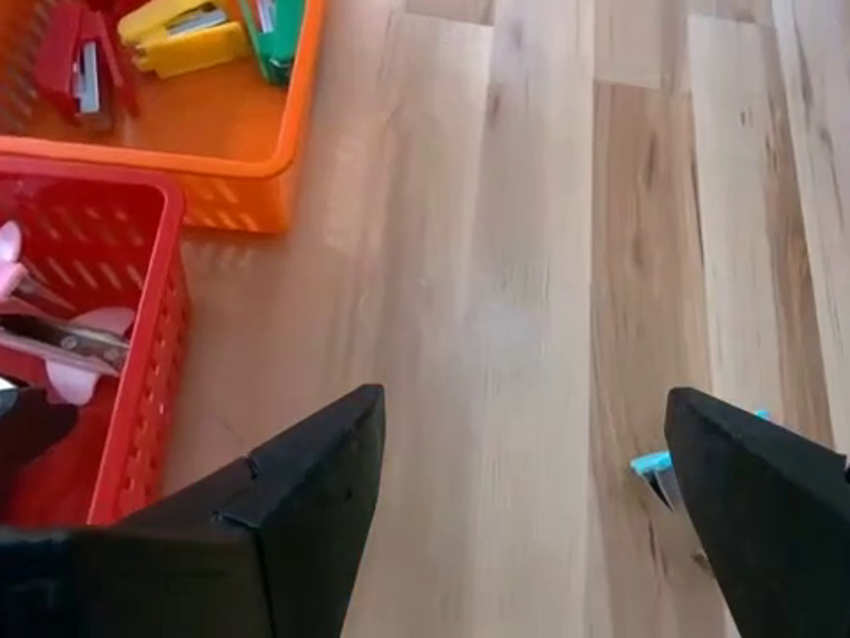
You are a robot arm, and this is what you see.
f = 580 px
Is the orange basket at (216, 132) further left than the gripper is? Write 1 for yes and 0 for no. 1
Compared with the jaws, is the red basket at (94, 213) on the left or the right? left
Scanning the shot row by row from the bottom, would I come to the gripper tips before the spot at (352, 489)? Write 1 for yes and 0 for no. 0
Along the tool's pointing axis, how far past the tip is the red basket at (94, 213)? 4.7 centimeters
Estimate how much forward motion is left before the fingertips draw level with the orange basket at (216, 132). 12.0 centimeters
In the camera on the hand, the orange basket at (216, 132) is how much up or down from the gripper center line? up 5.0 centimeters
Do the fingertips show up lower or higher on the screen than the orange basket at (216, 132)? lower
